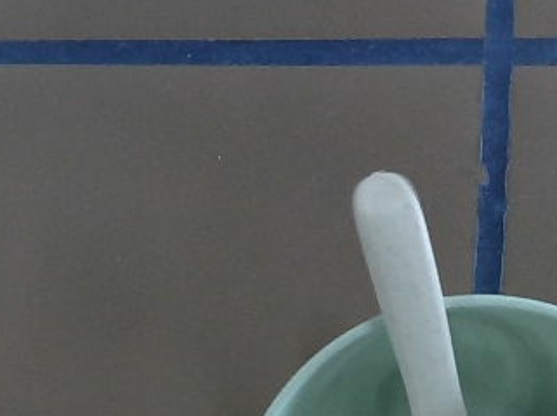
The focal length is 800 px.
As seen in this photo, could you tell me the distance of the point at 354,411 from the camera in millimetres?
240

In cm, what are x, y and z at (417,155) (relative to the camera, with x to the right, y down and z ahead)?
(4.9, -1.9, 27.9)

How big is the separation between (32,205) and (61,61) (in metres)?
0.06

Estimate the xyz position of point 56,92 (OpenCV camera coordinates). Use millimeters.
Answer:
(-86, -45, 321)

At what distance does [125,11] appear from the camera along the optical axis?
1.047 ft

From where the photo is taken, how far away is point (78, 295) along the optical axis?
0.994ft

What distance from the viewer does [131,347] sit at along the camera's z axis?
0.965ft

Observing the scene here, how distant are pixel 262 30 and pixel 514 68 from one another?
93 mm

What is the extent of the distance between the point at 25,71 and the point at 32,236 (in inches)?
2.60

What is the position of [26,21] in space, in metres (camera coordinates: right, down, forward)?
(-0.099, -0.074, 0.330)

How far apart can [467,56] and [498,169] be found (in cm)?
4.2

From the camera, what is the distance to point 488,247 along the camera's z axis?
26.7 cm

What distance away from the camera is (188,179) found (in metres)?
0.30

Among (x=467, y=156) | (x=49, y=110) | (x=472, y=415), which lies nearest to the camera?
(x=472, y=415)

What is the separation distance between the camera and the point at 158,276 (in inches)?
11.66

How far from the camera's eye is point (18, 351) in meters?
0.30

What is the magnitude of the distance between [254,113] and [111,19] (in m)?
0.07

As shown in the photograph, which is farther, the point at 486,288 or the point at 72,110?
the point at 72,110

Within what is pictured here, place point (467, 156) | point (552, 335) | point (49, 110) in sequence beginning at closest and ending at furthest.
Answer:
point (552, 335)
point (467, 156)
point (49, 110)

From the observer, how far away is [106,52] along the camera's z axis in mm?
317

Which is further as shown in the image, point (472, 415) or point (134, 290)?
point (134, 290)

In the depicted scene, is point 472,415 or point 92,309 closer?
point 472,415
